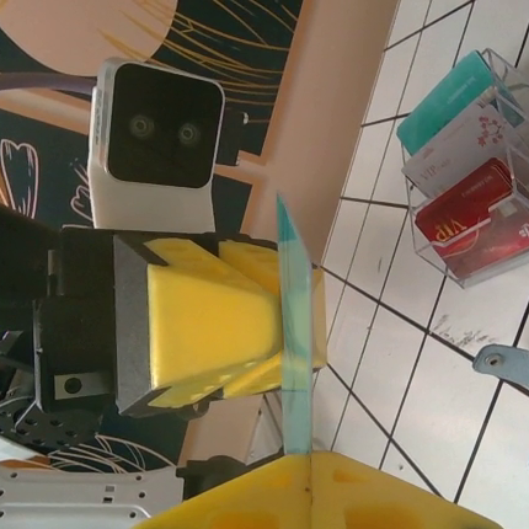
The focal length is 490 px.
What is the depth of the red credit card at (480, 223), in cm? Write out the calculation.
Physical size: about 5.9 cm
Edges: (454, 186), (506, 258)
Size in the image = sqrt((506 - 454)^2 + (258 - 186)^2) = 89 px
Distance from the camera = focal length * physical size / size in the image = 490 * 5.9 / 89 = 32.5 cm
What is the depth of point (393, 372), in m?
0.445
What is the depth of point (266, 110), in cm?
69.7
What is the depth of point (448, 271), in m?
0.390
